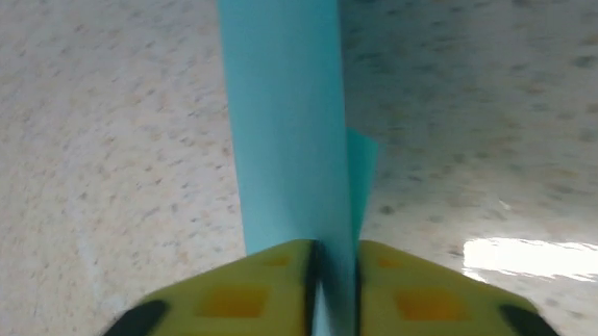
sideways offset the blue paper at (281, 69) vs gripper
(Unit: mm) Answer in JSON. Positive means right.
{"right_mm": -16}
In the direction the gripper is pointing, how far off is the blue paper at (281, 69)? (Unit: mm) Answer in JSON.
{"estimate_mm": 48}
